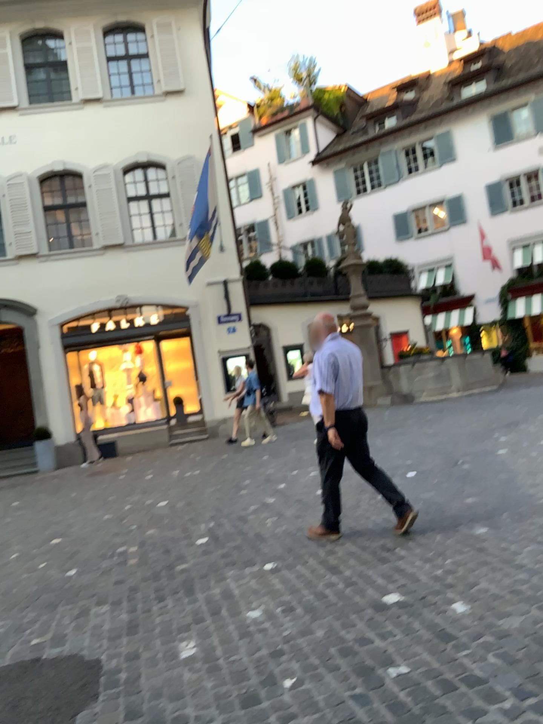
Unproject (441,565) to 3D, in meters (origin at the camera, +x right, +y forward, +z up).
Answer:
(0.99, 3.50, -1.22)

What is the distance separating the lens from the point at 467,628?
2.77 metres

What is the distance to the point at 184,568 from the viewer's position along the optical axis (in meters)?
4.16

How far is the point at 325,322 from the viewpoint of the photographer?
14.5 feet

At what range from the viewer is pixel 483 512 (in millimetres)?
4254

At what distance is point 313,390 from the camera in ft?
14.3

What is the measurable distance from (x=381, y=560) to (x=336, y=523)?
74 centimetres

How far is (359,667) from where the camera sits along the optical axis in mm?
2594

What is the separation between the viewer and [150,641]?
3150 mm

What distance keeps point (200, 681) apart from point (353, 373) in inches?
90.7

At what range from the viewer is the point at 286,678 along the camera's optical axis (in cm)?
260

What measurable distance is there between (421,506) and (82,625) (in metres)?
2.50

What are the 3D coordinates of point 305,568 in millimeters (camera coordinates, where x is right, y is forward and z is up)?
(220, 3783, -1339)

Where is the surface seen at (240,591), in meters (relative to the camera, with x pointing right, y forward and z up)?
(-0.18, 3.60, -1.41)

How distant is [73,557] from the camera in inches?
191
